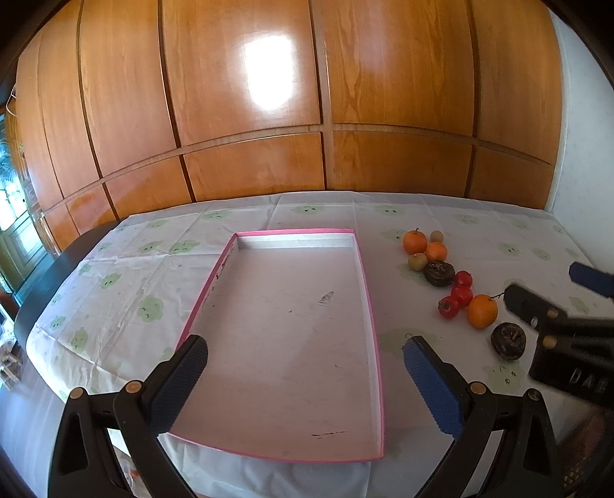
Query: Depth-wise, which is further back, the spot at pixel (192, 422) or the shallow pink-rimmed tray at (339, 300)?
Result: Of the spot at pixel (192, 422) and the shallow pink-rimmed tray at (339, 300), the one farther from the camera is the shallow pink-rimmed tray at (339, 300).
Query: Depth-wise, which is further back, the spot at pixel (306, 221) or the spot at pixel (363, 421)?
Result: Of the spot at pixel (306, 221) and the spot at pixel (363, 421), the one farther from the camera is the spot at pixel (306, 221).
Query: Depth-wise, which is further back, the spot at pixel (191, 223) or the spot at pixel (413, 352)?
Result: Of the spot at pixel (191, 223) and the spot at pixel (413, 352), the one farther from the camera is the spot at pixel (191, 223).
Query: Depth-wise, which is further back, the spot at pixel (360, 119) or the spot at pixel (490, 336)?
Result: Of the spot at pixel (360, 119) and the spot at pixel (490, 336), the one farther from the camera is the spot at pixel (360, 119).
